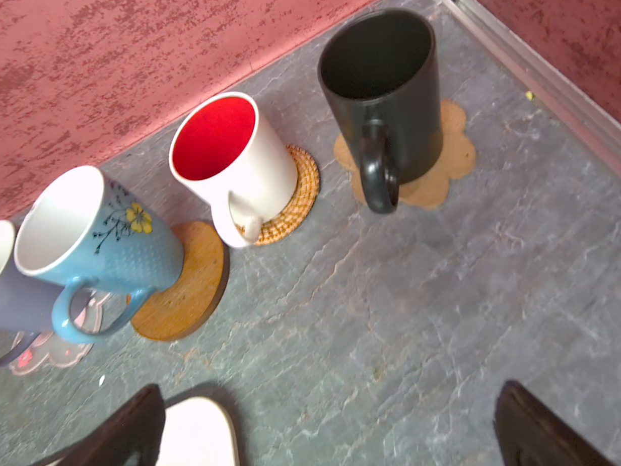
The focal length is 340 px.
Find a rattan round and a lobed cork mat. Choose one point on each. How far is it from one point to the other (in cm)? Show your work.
Rattan round: pixel (300, 195), depth ≈ 32.4 cm
Lobed cork mat: pixel (453, 155), depth ≈ 28.5 cm
Gap across the image ≈ 13.4 cm
Depth gap = 32.4 − 28.5 = 3.9 cm
Straight-line distance = √(gap across the image² + depth gap²) = √(13.4² + 3.9²) = 14.0 cm
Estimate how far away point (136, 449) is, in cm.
8.3
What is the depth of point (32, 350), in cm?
36.0
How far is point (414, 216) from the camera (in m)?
0.280
